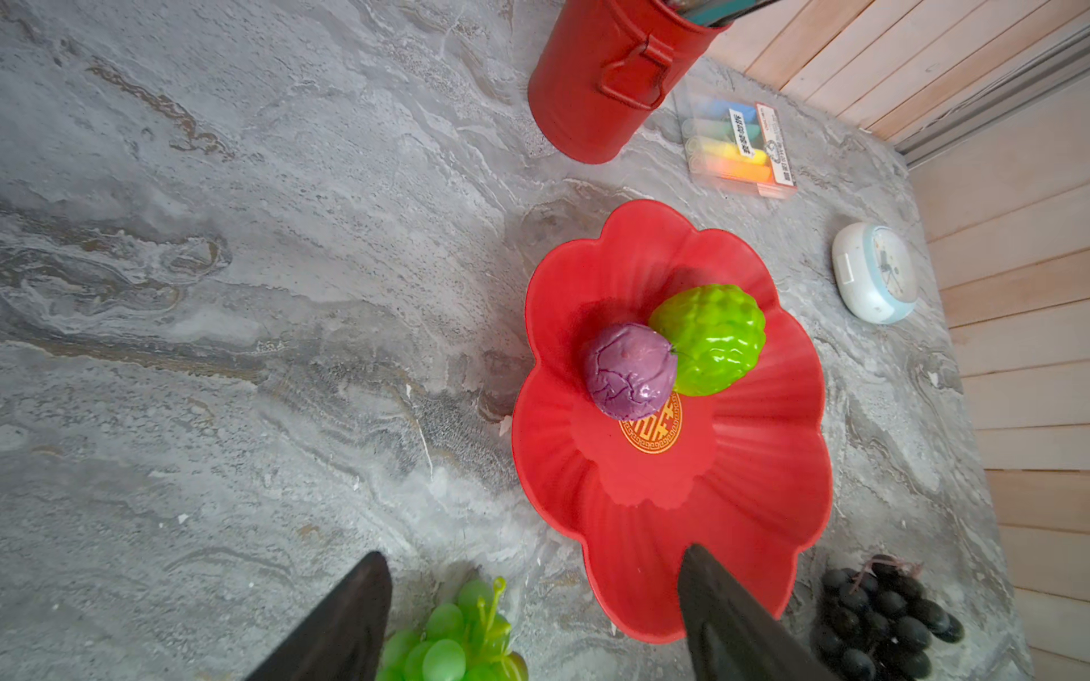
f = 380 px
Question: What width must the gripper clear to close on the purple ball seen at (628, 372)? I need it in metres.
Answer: about 0.055 metres

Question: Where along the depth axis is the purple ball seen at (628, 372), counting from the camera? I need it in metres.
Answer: about 0.224 metres

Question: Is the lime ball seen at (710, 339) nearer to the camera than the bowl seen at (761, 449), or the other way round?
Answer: the lime ball

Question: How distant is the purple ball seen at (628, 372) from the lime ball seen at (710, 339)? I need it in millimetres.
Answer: about 60 millimetres

